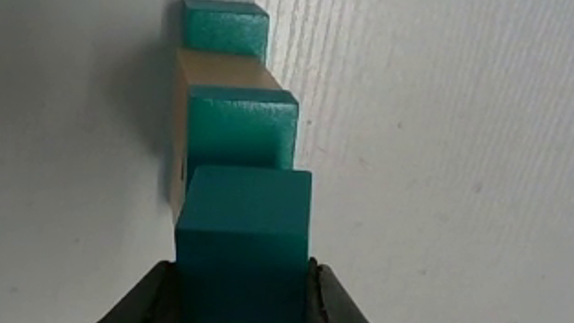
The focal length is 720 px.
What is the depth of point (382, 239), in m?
0.283
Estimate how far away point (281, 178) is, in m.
0.157
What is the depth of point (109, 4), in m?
0.230
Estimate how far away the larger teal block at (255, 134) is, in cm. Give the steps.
Real size ≈ 2.4 cm
Edges: (187, 134), (296, 134)
Size in pixels = 296 - 187 = 109 px
Distance from the camera = focal length · real size / size in pixels = 720 · 2.4 / 109 = 15.9 cm
